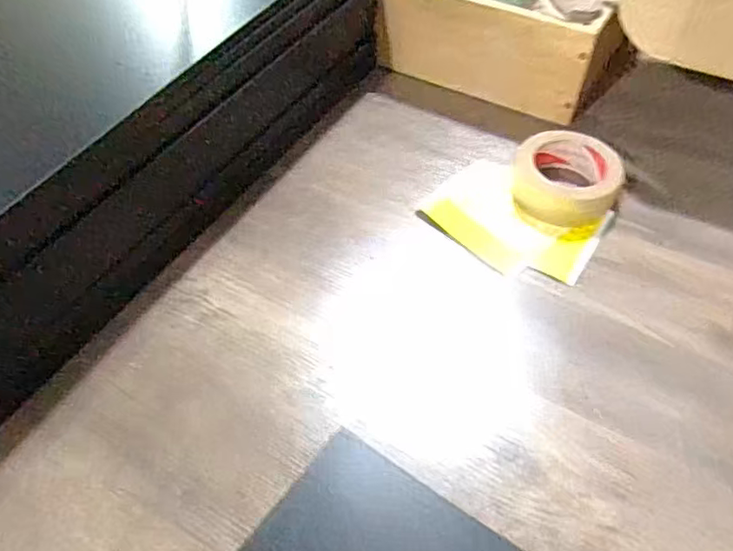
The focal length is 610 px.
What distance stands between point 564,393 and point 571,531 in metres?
0.116

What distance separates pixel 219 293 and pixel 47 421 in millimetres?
182

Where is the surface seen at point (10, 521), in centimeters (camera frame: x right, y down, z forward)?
(-26.8, 18.5, 45.9)

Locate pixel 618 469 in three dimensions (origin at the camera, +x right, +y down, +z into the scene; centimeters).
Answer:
(19.6, 15.1, 47.8)

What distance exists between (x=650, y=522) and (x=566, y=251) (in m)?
0.268

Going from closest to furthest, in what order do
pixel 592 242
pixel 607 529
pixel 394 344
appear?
pixel 607 529 < pixel 394 344 < pixel 592 242

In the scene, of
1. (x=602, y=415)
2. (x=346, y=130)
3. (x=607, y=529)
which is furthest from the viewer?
(x=346, y=130)

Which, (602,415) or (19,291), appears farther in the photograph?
(602,415)

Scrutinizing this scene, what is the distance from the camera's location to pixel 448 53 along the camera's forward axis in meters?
0.777

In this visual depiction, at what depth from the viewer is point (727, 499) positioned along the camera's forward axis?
46.6cm

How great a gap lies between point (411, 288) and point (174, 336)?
0.228m

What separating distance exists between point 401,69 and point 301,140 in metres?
0.176

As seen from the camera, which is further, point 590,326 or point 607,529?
point 590,326

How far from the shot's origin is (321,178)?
697 millimetres

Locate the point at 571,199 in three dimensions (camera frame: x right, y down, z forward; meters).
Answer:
(0.216, -0.080, 0.647)

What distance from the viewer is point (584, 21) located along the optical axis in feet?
2.199

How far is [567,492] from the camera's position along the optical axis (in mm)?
467

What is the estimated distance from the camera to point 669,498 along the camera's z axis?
46.6 centimetres

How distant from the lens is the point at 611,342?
55.5 centimetres

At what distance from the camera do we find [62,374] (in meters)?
0.527

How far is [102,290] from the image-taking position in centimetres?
53.4

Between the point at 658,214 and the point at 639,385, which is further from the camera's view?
the point at 658,214

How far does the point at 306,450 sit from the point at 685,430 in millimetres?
308
